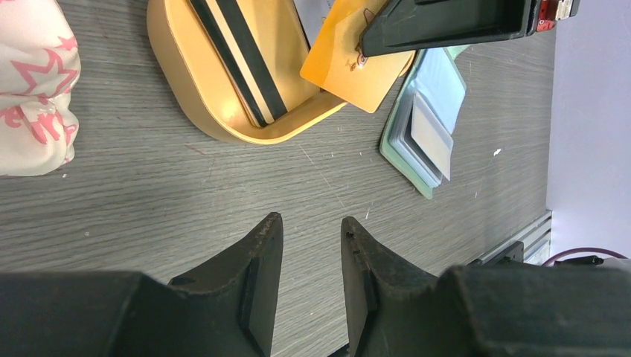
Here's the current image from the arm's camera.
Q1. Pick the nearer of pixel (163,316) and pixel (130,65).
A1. Pixel (163,316).

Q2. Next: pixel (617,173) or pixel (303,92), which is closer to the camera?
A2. Pixel (303,92).

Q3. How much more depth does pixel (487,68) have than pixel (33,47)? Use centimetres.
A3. Approx. 33.4 centimetres.

